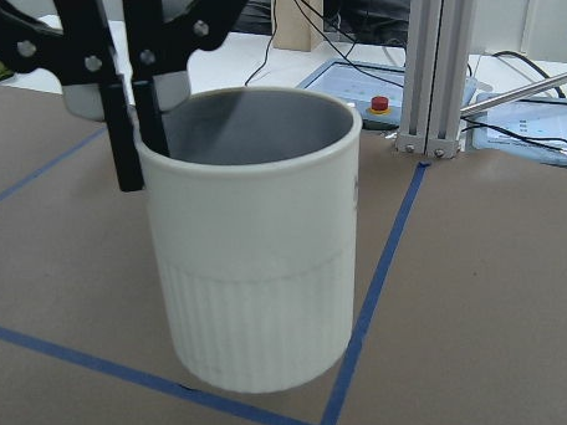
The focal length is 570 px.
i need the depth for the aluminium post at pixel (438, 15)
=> About 56 cm.
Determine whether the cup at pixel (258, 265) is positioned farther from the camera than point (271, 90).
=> No.
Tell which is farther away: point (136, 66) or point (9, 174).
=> Point (9, 174).
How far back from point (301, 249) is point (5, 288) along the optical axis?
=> About 27 cm.
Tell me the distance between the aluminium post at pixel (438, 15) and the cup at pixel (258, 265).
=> About 44 cm.
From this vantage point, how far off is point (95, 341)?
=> About 43 cm.
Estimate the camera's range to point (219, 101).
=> About 25 cm.
